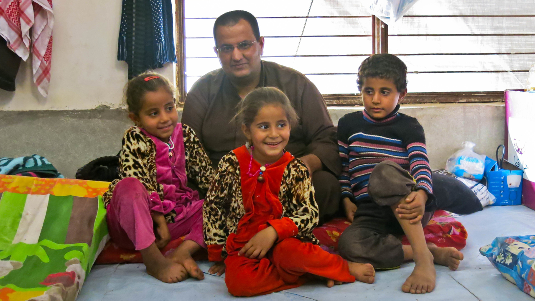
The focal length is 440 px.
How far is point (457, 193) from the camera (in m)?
2.043
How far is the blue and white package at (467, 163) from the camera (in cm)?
303.9
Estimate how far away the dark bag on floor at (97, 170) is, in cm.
259.2
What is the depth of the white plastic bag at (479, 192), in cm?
284.8
